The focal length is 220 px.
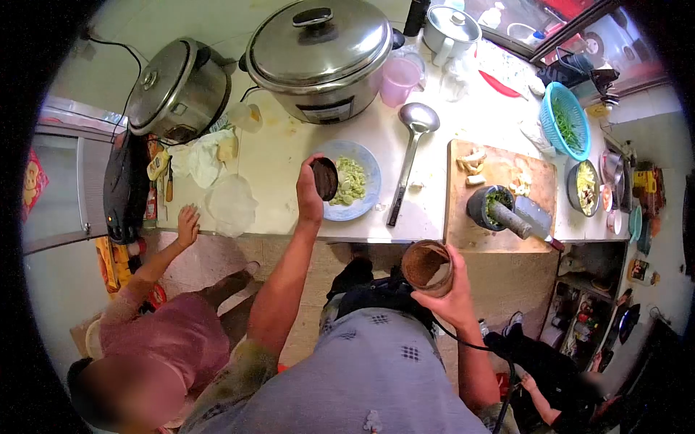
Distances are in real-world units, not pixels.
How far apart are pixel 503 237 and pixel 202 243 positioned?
6.255 ft

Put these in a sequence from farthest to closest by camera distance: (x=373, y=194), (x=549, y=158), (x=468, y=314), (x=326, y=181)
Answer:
(x=549, y=158) > (x=373, y=194) > (x=326, y=181) > (x=468, y=314)

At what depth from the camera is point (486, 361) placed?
331mm

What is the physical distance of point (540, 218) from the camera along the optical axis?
0.57 m

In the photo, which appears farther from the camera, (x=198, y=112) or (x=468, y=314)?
(x=198, y=112)

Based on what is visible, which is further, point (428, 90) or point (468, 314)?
point (428, 90)

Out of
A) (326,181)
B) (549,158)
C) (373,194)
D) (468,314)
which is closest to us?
(468,314)

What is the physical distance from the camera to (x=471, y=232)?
1.877 feet

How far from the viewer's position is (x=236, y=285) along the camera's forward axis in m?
1.18

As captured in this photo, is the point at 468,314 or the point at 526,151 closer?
the point at 468,314

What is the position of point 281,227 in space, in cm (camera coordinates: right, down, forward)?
(-22.2, 0.8, 59.5)

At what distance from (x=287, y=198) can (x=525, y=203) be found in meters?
0.73

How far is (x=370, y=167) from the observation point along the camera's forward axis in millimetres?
542

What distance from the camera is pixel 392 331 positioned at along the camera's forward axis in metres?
0.37

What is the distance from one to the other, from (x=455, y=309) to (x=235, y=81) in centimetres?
85.9

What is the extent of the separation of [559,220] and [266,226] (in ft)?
3.41

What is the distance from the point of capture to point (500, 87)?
56.2 centimetres

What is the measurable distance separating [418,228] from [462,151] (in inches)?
9.84

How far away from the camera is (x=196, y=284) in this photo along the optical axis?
60.17 inches

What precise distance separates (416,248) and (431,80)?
521mm

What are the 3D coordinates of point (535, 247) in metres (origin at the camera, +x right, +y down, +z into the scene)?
(0.590, 0.075, 0.585)

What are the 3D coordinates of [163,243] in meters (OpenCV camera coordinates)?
(-2.035, 0.192, 1.608)

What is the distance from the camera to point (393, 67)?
0.43 metres
